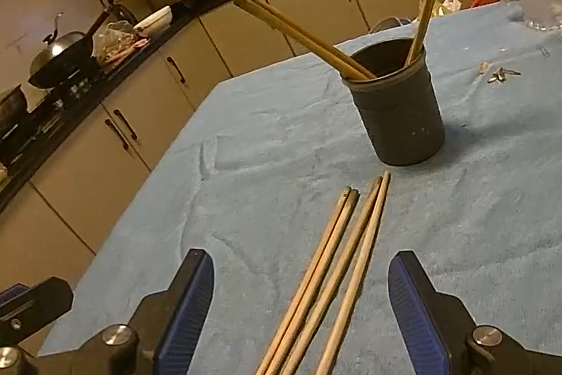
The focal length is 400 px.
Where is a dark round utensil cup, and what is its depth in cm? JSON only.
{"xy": [398, 105], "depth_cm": 33.4}
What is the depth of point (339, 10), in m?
1.59
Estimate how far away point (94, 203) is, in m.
1.14
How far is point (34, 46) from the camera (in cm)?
149.7
